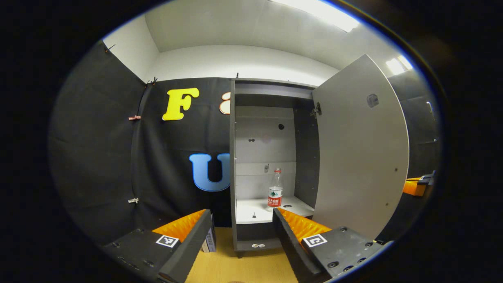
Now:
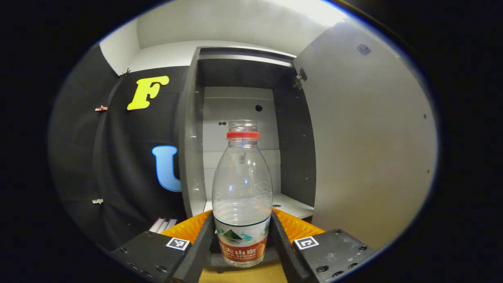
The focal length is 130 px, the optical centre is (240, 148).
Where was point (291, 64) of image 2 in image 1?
[310, 95]
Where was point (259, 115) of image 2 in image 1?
[281, 132]
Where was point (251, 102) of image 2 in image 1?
[275, 121]
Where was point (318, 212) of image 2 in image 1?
[317, 213]
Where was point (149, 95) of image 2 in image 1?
[182, 107]
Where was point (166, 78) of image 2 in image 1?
[196, 90]
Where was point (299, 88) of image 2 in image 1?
[315, 118]
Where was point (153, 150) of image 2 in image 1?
[190, 157]
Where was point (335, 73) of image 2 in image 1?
[342, 116]
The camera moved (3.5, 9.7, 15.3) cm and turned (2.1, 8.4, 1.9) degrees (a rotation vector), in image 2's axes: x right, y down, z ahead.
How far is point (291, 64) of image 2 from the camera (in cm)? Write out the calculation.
Same point in image 1: (310, 95)
Lens distortion: too large to triangulate
Depth ~ 36.5 cm
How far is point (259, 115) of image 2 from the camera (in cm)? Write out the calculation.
Same point in image 1: (281, 132)
Lens distortion: too large to triangulate
Depth ~ 58.7 cm
